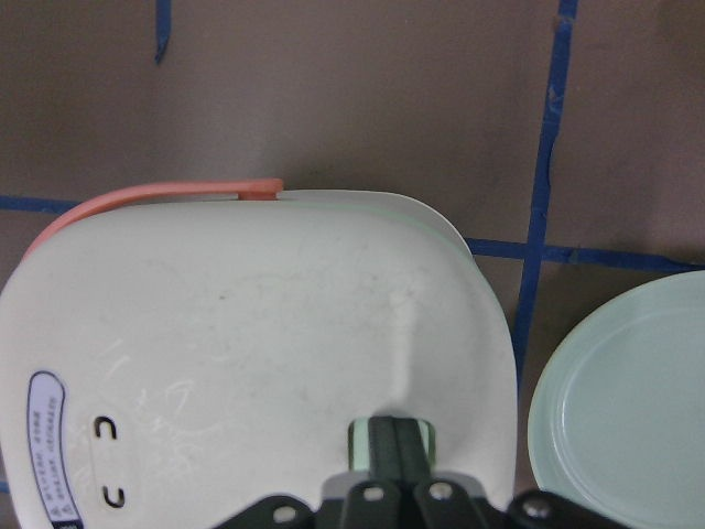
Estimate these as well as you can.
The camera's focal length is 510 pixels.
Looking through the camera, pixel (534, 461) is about 32 cm away.
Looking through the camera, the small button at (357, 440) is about 15 cm away.
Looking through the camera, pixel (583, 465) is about 33 cm away.
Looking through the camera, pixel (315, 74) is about 31 cm away.
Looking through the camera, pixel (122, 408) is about 16 cm away.
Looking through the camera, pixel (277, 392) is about 15 cm away.
